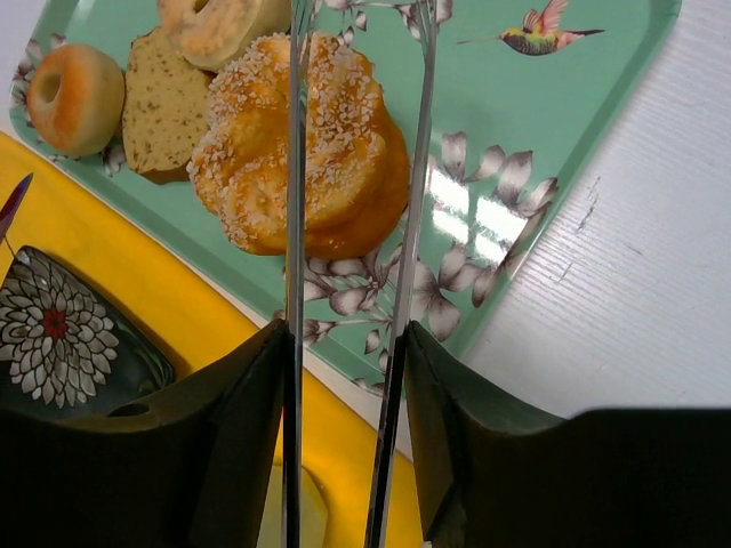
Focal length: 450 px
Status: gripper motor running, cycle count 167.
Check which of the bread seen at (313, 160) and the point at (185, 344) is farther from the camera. the point at (185, 344)
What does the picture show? A gripper is held over a green floral tray with several bread items on it, beside a dark dish with a flower design on a yellow surface.
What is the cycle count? 167 cycles
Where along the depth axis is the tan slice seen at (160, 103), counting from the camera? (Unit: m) roughly 0.327 m
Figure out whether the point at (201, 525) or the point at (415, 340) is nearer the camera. the point at (201, 525)
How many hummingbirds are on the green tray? There is one hummingbird on the green tray.
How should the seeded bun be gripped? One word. Gently
